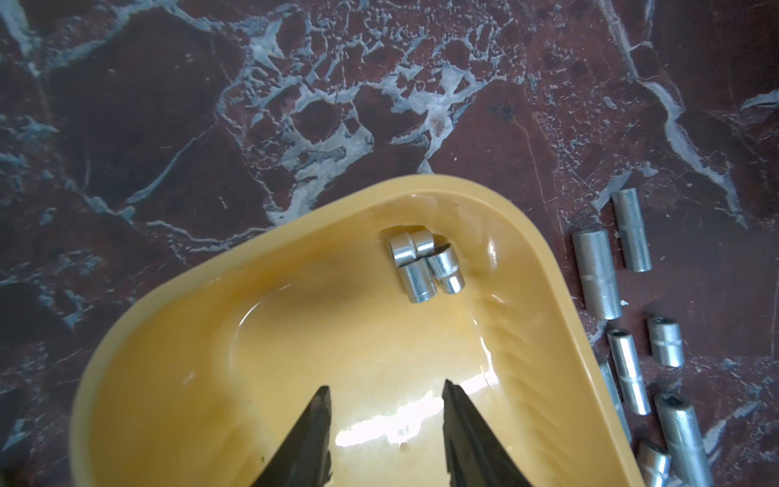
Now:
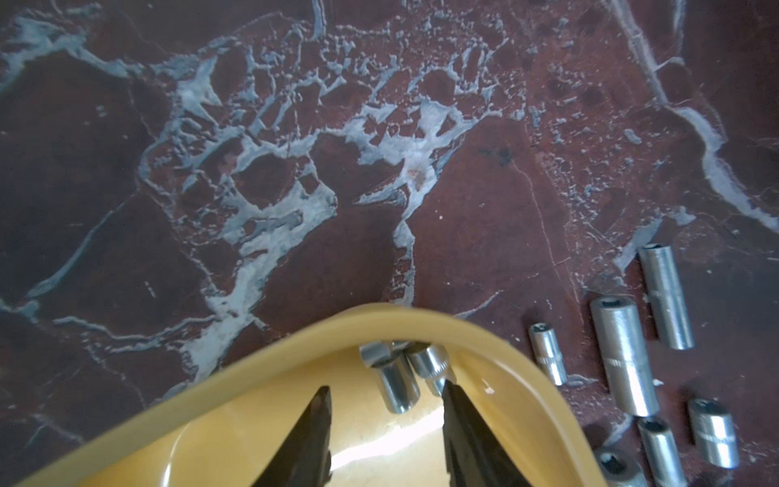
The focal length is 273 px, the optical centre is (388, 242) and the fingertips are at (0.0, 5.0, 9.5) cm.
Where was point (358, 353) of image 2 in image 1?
[391, 253]
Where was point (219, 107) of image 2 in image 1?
[282, 60]
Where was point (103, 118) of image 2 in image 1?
[190, 63]
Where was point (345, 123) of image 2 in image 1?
[382, 79]
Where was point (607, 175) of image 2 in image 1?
[588, 133]
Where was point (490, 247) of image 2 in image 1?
[494, 185]
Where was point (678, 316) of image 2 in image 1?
[640, 244]
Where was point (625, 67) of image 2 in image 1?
[606, 47]
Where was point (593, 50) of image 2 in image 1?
[581, 31]
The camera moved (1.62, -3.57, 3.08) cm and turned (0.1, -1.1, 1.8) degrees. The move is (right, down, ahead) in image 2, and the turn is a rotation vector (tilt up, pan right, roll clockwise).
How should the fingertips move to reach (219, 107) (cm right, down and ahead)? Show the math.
In image 1: (282, 60)
Lens distortion: small
Corrected for the turn = (282, 60) rotated by (-0.1, 1.1, -1.8) degrees = (283, 65)
Parallax in x = 283 - 219 = 64 px
Pixels from centre = 283 - 388 = -105 px
Depth = (focal length × move right - pixels from centre × move ahead) / parallax = (273 × 1.62 - (-105) × 3.08) / 64 = (442.26 - (-323.4)) / 64 = 765.66 / 64 = 12.0 cm
Right of the camera ≈ -7.4 cm
Down from the camera ≈ -5.6 cm
Offset = (right, down, depth) - fingertips = (-7.4, -5.6, 12.0) - (0.0, 5.0, 9.5) = (-7.4, -10.6, 2.5) cm
If I closed now, would that point be between the fingertips? no
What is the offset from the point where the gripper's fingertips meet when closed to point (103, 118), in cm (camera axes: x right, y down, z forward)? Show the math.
In image 1: (190, 63)
Lens distortion: small
Corrected for the turn = (190, 63) rotated by (-0.1, 1.1, -1.8) degrees = (193, 72)
Parallax in x = 193 - 103 = 90 px
Pixels from centre = 193 - 388 = -195 px
Depth = (focal length × move right - pixels from centre × move ahead) / parallax = (273 × 1.62 - (-195) × 3.08) / 90 = (442.26 - (-600.6)) / 90 = 1042.86 / 90 = 11.6 cm
Right of the camera ≈ -12.2 cm
Down from the camera ≈ -4.9 cm
Offset = (right, down, depth) - fingertips = (-12.2, -4.9, 11.6) - (0.0, 5.0, 9.5) = (-12.2, -9.9, 2.1) cm
If I closed now, would that point be between the fingertips? no
